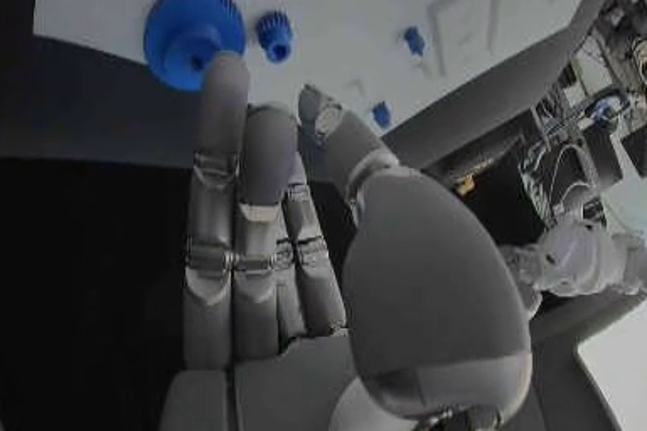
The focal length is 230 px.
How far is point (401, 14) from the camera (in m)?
0.153
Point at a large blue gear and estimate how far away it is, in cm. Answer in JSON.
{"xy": [192, 36], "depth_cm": 8.9}
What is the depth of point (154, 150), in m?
0.177
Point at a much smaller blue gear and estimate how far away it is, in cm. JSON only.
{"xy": [273, 32], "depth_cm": 11.2}
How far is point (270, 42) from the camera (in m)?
0.112
